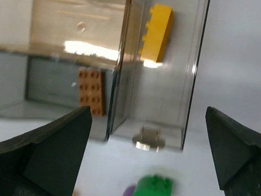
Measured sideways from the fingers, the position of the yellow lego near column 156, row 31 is 0.5 cm to the right.
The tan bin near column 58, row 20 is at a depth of 28.8 cm.
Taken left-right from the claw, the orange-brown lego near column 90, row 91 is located 8.0 cm to the left.
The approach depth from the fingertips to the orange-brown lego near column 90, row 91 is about 9.1 cm.
